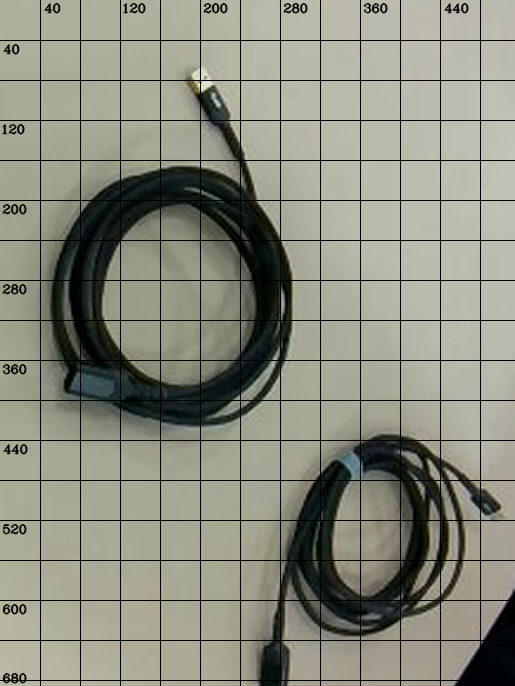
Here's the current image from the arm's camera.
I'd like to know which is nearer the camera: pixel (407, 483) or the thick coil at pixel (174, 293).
thick coil at pixel (174, 293)
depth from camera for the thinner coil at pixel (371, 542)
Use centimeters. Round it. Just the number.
57
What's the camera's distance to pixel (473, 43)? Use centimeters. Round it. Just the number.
65
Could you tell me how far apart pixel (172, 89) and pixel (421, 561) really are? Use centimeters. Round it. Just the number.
35
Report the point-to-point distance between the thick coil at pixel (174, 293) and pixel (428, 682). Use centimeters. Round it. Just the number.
36
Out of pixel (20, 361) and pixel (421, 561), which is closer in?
pixel (20, 361)
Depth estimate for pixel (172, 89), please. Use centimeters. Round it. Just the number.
49
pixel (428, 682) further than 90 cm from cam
No
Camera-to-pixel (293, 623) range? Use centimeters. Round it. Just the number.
53
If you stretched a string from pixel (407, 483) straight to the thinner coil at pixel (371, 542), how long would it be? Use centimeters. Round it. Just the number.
5
